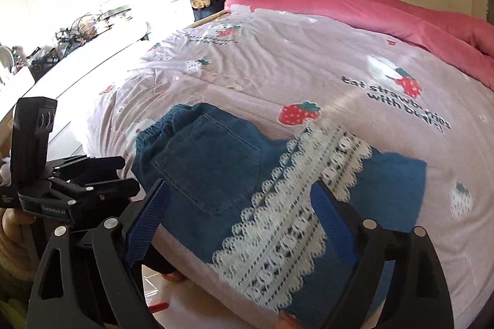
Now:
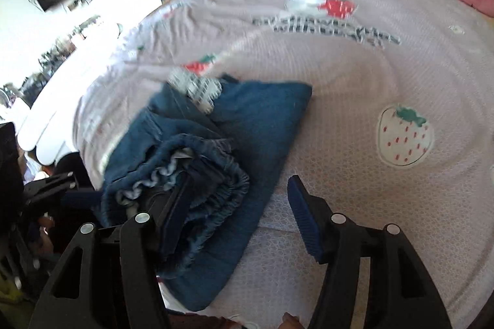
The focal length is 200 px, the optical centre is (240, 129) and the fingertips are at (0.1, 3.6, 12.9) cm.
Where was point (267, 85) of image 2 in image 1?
[407, 161]
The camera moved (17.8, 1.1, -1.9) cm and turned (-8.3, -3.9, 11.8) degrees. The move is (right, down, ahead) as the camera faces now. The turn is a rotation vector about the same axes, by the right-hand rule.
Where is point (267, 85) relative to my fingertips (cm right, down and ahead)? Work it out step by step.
Same point in image 1: (407, 161)
Lens distortion: too large to triangulate
Estimated depth ≈ 17.3 cm
Right of the camera = (x − centre x) × depth ÷ focal length = (267 − 240) × 17.3 ÷ 200 = 2.3 cm
Down from the camera = (y − centre y) × depth ÷ focal length = (85 − 129) × 17.3 ÷ 200 = -3.8 cm
From the fingertips = (right, down, depth) − fingertips = (2.3, -3.8, 17.3) − (0.1, 3.6, 12.9) = (2.2, -7.4, 4.4) cm
Would closing now pinch that exact spot? no
